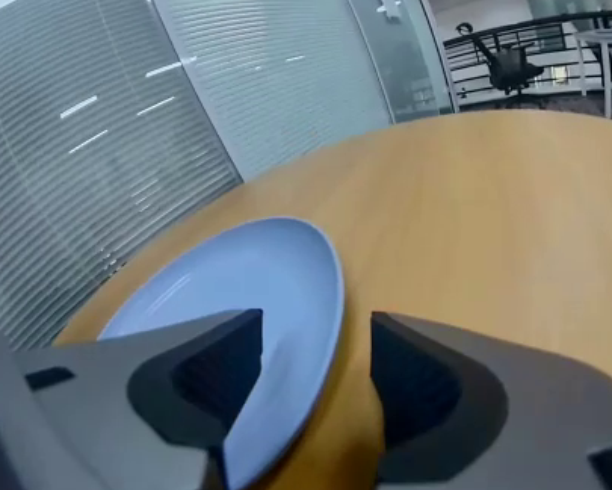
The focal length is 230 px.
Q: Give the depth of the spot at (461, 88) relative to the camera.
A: The depth of the spot at (461, 88) is 230.1 centimeters.
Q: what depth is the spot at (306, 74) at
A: Seen from the camera, the spot at (306, 74) lies at a depth of 80.3 centimeters.
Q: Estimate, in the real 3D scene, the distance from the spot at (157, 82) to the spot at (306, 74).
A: The spot at (306, 74) lies at a distance from the spot at (157, 82) of about 59.7 centimeters.
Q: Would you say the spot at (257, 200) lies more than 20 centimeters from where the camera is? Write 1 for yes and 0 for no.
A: 1
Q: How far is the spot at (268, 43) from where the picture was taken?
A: Judging by eye, the spot at (268, 43) is 66.2 centimeters from the camera.
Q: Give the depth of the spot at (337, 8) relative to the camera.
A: Along the camera's viewing axis, the spot at (337, 8) is 83.3 centimeters out.
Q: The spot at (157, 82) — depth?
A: Measured from the camera, the spot at (157, 82) is 48.7 centimeters away.
